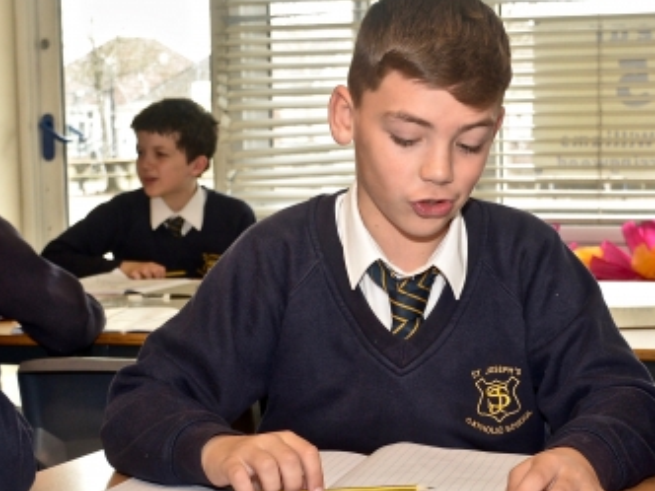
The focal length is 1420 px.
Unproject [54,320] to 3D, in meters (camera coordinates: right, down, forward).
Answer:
(-0.57, 0.16, 3.03)

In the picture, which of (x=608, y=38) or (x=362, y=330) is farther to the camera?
(x=608, y=38)

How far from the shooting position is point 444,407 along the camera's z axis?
6.05ft

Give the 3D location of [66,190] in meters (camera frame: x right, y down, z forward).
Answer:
(-1.09, -0.23, 6.08)

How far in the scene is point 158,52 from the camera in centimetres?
599

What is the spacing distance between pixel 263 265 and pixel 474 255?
28 centimetres

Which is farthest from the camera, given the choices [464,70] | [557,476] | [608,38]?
[608,38]

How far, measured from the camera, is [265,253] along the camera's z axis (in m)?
1.91

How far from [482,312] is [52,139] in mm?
4410

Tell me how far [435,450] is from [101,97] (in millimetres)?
4568

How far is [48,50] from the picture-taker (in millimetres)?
6064

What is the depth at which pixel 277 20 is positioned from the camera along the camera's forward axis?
572 cm

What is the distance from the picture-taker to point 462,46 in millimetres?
1798

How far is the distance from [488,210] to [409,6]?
32cm

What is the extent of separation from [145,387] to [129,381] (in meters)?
0.04

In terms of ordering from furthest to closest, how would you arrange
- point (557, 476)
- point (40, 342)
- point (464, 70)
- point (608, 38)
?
point (608, 38) > point (40, 342) > point (464, 70) > point (557, 476)

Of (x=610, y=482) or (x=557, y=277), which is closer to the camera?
(x=610, y=482)

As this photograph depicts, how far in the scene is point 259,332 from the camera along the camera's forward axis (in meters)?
1.88

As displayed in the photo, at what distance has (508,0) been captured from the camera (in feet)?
17.6

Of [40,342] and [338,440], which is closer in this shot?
[338,440]

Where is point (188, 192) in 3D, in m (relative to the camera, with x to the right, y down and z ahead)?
(-0.48, -0.18, 4.98)

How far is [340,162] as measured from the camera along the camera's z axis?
568 cm

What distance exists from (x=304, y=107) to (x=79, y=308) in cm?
276
